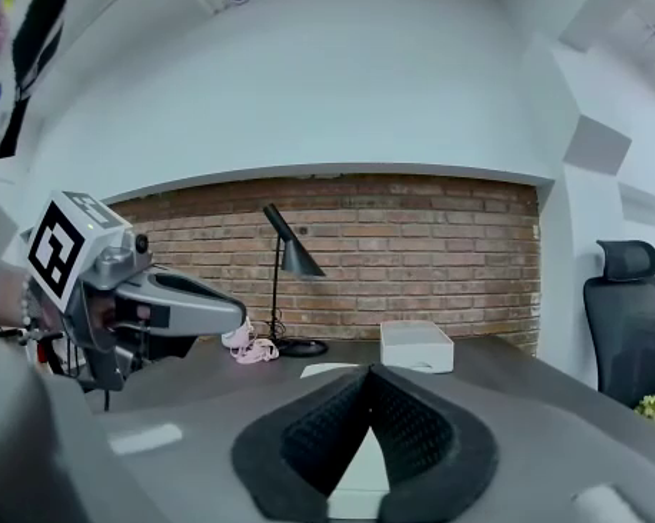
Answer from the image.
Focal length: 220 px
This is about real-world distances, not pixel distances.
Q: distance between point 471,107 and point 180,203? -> approximately 56.7 in
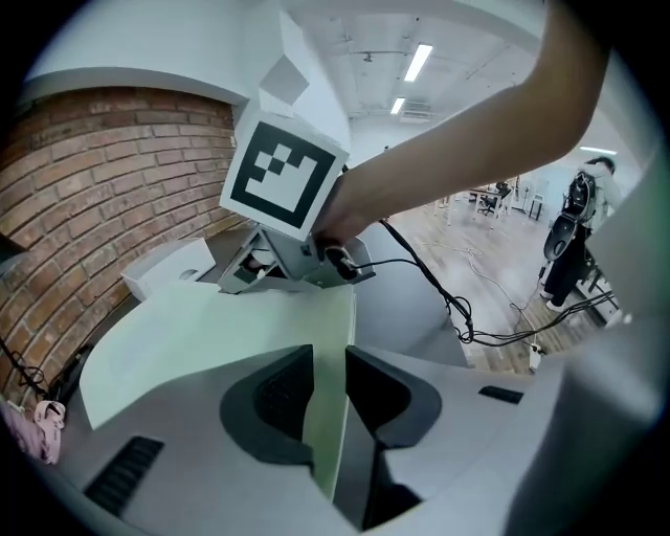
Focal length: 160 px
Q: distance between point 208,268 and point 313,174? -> approximately 17.0 in
